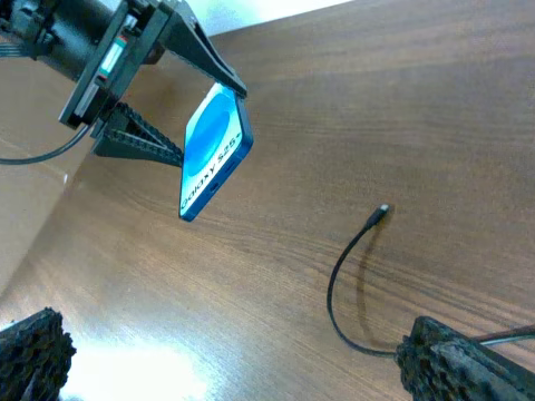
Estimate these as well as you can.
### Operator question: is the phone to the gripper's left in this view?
Yes

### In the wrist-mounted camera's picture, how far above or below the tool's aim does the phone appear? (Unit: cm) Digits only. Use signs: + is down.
-0.6

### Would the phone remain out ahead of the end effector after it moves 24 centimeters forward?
No

